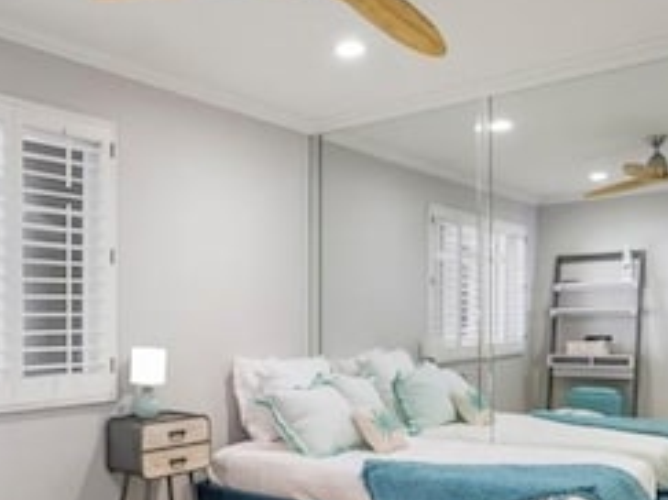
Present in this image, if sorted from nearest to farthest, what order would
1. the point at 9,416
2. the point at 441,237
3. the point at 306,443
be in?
the point at 9,416
the point at 306,443
the point at 441,237

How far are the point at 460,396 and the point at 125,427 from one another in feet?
6.88

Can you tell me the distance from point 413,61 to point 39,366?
2.61m

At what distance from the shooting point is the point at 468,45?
13.1ft

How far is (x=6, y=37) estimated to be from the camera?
338 cm

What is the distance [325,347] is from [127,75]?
2297 mm

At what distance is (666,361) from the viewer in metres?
4.20

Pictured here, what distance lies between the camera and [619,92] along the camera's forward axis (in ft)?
14.1

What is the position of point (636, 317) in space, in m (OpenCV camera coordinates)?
(1.67, 0.41, 4.30)

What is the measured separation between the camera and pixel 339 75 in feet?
14.5

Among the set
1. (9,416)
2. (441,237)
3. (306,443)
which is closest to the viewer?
(9,416)

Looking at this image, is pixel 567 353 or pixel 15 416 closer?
pixel 15 416

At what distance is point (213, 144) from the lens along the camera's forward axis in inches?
179

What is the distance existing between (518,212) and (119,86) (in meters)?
2.46

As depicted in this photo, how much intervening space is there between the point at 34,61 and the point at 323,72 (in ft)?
5.38

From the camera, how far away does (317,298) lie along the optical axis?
5.23 metres

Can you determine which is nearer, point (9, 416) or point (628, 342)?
point (9, 416)

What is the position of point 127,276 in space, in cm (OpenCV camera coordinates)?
(-115, 15, 385)

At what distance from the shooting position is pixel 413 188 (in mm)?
4964

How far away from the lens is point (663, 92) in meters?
4.20

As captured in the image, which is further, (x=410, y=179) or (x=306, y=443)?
(x=410, y=179)

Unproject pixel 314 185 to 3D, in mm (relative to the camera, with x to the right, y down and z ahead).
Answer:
(-183, -450, 5408)

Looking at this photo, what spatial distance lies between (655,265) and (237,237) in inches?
95.6
